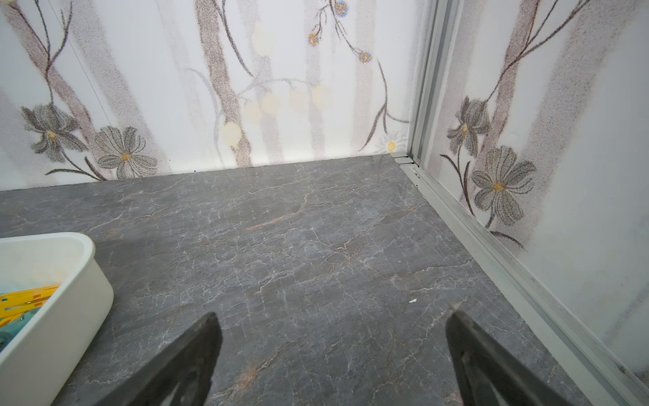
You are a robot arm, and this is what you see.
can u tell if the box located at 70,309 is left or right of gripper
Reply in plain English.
From the hand's current position, the box located at 70,309 is to the left.
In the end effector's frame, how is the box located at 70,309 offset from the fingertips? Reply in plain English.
In the gripper's frame, the offset from the fingertips to the box located at 70,309 is 19.6 centimetres left, 6.0 centimetres down and 5.5 centimetres forward.
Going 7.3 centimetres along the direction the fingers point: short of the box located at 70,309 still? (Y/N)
N
